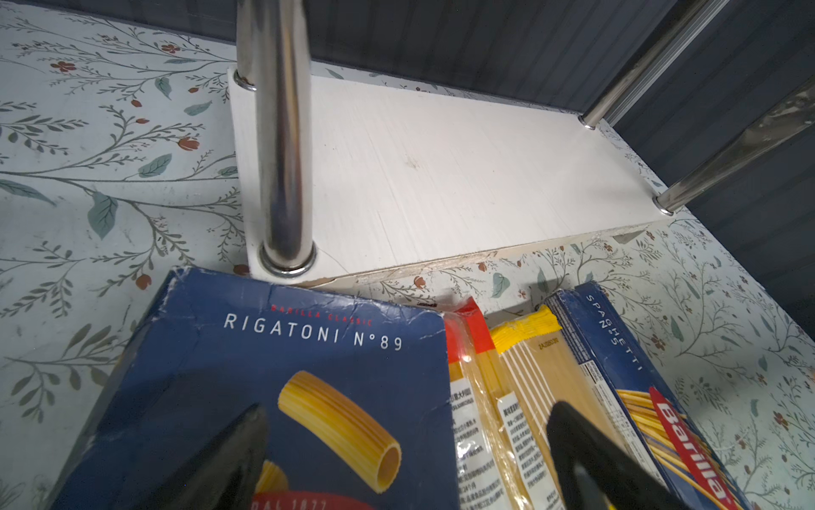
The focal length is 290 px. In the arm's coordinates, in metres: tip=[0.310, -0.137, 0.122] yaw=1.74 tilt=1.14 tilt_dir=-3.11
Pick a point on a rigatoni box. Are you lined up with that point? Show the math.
Rigatoni box: pixel (211, 375)
Where the gripper would land, going straight down: (373, 439)
Offset right in the image ~ -0.073 m
Offset up in the image ~ 0.021 m
Image right, in the arm's axes = (cos(yaw), sin(yaw)) = (cos(1.74), sin(1.74)) = (-0.168, 0.986)
Image up, in the arm's axes = (-sin(yaw), cos(yaw)) = (-0.986, -0.168)
Move = offset right * image right + offset up * image up = -0.073 * (-0.168, 0.986) + 0.021 * (-0.986, -0.168) = (-0.008, -0.076) m
Target = tip + move = (0.310, -0.137) + (-0.008, -0.076) = (0.302, -0.213) m
Length of the move = sqrt((-0.008)**2 + (-0.076)**2) = 0.076 m
Lined up (within 0.02 m)? 0.076 >= 0.02, so no
